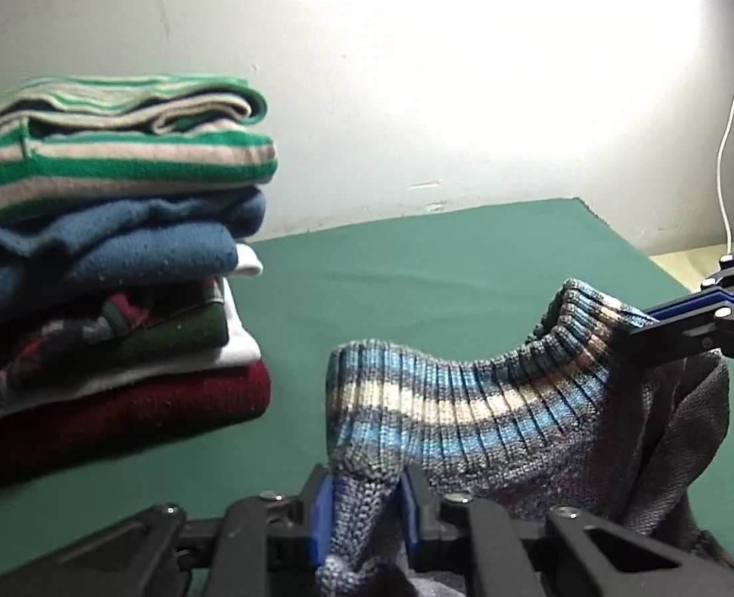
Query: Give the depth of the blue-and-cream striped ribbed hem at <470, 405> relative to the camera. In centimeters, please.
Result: Roughly 17.8 cm from the viewpoint.
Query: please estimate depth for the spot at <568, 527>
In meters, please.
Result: Depth: 0.082 m.
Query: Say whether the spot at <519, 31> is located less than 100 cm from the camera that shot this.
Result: Yes
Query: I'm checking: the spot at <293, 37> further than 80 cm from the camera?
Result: No
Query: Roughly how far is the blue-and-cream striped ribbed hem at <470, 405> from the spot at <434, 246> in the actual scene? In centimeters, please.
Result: I get 34.9 cm.
